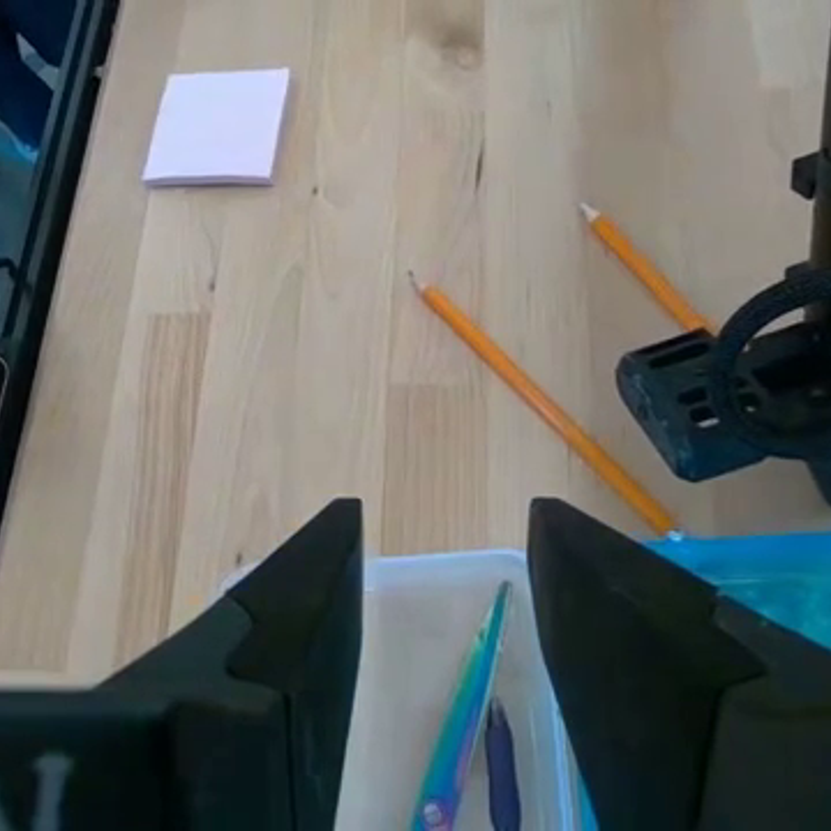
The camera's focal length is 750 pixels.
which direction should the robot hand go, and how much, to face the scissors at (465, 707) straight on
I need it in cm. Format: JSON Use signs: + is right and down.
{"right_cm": 2.6, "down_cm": 15.6}

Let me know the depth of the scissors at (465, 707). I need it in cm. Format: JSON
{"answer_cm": 29.7}

